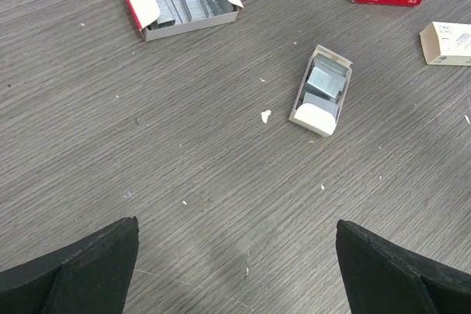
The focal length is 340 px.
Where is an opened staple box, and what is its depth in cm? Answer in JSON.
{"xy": [322, 89], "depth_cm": 23.0}
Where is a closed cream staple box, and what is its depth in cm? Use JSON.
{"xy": [455, 43], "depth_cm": 27.7}
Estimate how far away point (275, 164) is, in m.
0.23
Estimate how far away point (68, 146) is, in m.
0.19
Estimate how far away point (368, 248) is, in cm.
11.2
